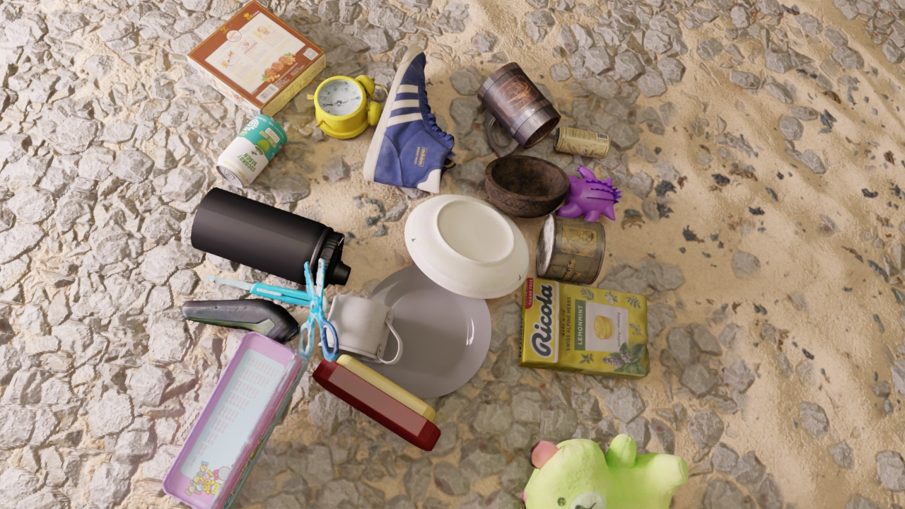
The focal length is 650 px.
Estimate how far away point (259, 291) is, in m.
0.858
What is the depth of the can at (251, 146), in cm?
91.2
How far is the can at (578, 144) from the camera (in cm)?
100.5
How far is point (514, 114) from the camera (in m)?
0.951
